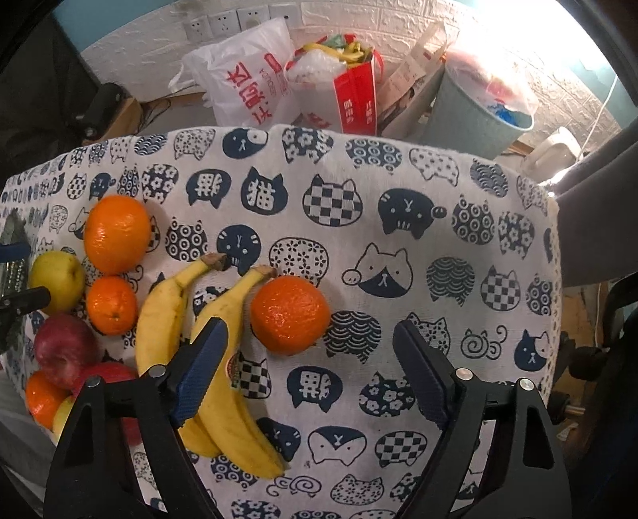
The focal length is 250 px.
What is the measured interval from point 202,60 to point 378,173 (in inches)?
22.48

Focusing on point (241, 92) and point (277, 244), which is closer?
point (277, 244)

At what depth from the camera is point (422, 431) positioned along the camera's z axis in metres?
0.134

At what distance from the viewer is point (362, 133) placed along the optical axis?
1.739 feet

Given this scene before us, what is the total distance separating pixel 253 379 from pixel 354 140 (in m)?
0.187

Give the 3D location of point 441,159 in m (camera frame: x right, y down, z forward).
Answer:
(0.101, -0.076, 0.158)

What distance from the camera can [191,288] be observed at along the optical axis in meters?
0.167

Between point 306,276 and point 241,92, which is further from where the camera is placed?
point 241,92

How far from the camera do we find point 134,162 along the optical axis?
17.9cm

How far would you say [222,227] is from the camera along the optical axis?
6.84 inches

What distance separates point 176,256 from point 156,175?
0.076 m

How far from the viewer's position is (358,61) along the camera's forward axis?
389mm

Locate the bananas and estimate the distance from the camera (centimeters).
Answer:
(224,409), 12.8 centimeters

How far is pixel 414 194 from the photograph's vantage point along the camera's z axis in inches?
5.96

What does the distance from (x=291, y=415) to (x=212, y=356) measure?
0.093 metres

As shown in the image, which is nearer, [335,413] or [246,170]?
[335,413]

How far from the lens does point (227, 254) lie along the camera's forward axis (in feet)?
0.565

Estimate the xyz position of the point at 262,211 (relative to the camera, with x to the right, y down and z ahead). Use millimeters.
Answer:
(-33, -33, 171)
